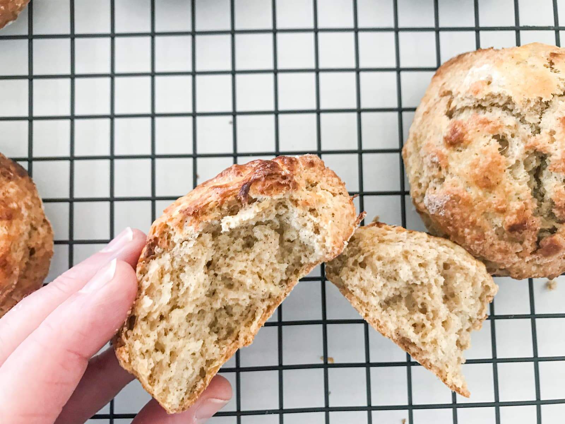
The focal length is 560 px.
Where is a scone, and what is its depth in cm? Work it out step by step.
Pixel: (227, 268)
Edges: (134, 374), (322, 162)
Size in the image = √((322 - 134)² + (374 - 162)²) = 283 px
Physical size ≈ 8.3 cm
Distance = focal length · physical size / size in the image = 560 · 8.3 / 283 = 16.4 cm
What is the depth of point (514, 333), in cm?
22.6
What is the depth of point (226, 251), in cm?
16.7
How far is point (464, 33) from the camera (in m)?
0.23
